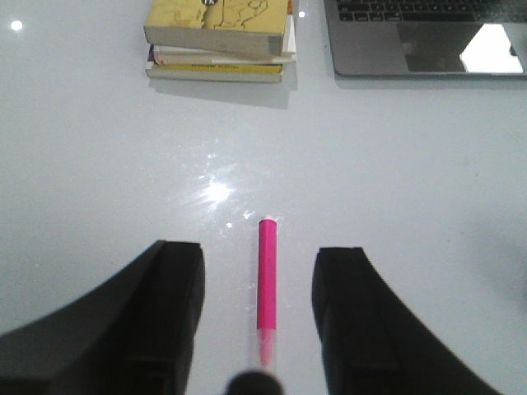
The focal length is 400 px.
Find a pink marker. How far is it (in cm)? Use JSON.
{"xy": [266, 325], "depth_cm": 32.1}
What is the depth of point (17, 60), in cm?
47.1
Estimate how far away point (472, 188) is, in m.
0.400
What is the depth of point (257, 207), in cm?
38.3
